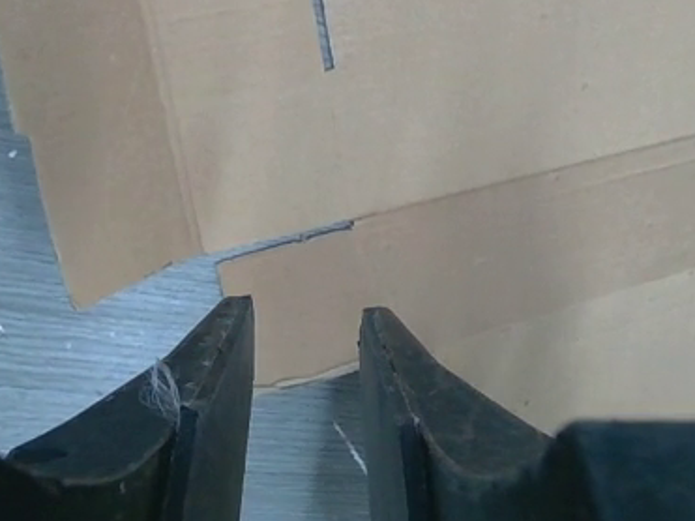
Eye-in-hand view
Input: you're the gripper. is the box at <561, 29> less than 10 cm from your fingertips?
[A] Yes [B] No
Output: B
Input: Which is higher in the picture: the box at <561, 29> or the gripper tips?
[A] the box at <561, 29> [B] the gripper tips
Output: A
